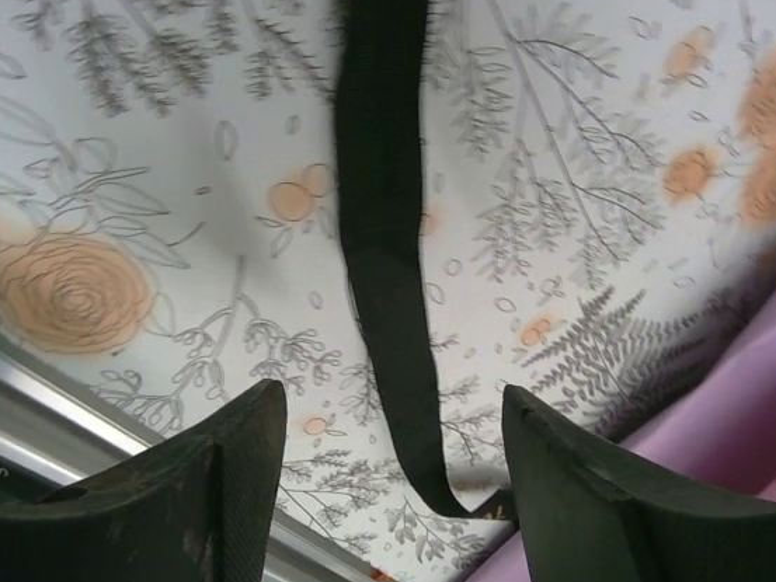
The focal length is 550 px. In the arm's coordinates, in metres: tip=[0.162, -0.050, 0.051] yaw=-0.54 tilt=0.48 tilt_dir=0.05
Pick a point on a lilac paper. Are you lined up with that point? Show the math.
Lilac paper: pixel (772, 389)
Going straight down, the gripper lands at: (339, 309)
Error right in the image ≈ 0.175 m
Error up in the image ≈ -0.058 m
Image right, in the arm's axes = (cos(yaw), sin(yaw)) = (cos(-0.54), sin(-0.54)) = (0.858, -0.514)
Image up, in the arm's axes = (-sin(yaw), cos(yaw)) = (0.514, 0.858)
Move = error right × image right + error up × image up = 0.175 × (0.858, -0.514) + (-0.058) × (0.514, 0.858) = (0.120, -0.140) m
Goal = tip + move = (0.162, -0.050) + (0.120, -0.140) = (0.282, -0.190) m
Distance to move = √(0.120² + (-0.140)²) = 0.184 m
Lined up (within 0.02 m)? 0.184 ≥ 0.02, so no
